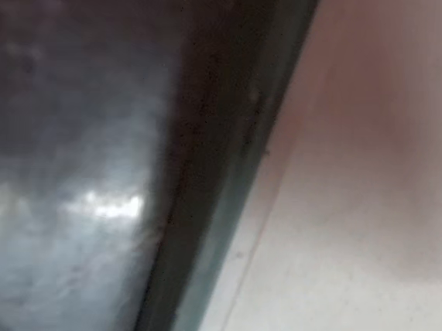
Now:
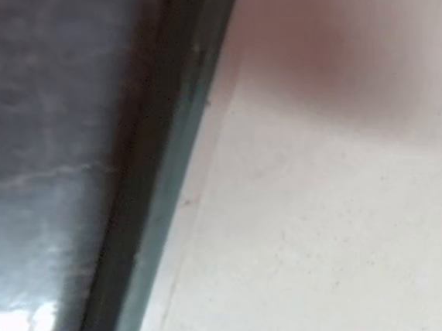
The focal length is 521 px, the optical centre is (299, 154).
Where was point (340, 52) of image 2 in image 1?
moved
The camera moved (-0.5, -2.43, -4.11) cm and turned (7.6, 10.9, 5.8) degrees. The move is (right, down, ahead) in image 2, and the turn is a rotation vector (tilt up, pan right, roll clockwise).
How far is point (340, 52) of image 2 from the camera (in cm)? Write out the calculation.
In image 1: it moved, so can't triangulate
Depth: about 9.9 cm
